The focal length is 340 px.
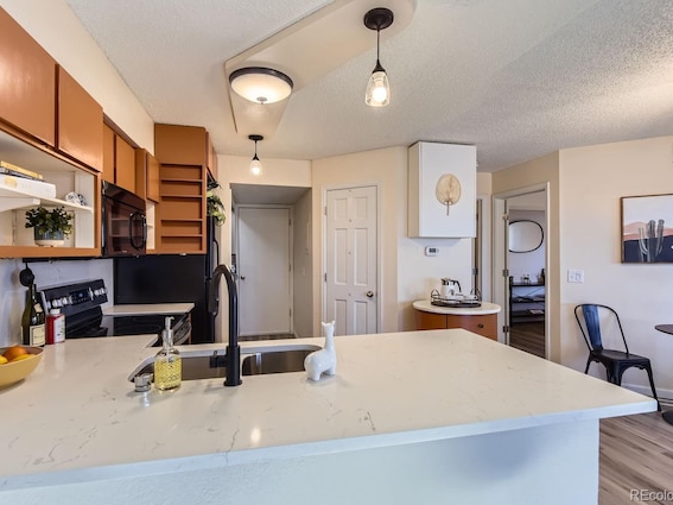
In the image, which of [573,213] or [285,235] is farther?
[285,235]

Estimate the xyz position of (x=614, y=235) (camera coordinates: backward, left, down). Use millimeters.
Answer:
(-3406, -2726, -165)

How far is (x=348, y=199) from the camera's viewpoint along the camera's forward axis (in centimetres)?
372

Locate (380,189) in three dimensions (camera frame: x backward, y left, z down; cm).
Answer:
(-350, -45, -65)

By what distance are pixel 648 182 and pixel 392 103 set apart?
8.90 ft

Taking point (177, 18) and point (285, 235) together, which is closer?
point (177, 18)

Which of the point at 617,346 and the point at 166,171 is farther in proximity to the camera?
the point at 617,346

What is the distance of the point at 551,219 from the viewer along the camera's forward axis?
144 inches

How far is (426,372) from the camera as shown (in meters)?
1.22

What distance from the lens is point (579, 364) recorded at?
3.54m

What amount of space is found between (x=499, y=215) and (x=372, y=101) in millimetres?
3699

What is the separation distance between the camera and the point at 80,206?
54.5 inches

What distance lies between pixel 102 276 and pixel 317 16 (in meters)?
2.34

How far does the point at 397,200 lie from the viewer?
136 inches

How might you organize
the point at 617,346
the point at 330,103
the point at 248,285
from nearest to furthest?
the point at 330,103 → the point at 617,346 → the point at 248,285

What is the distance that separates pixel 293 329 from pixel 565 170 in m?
4.03

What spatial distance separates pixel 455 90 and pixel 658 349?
311 cm

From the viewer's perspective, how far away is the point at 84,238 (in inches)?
58.1

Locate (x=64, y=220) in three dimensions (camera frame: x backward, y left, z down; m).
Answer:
(-1.31, 1.08, -0.13)

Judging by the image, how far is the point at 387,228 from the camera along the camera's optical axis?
350cm

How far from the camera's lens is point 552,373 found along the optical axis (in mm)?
1210

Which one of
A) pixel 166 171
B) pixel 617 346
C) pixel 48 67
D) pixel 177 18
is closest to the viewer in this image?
pixel 48 67

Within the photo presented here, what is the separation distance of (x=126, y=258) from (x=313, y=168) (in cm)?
215
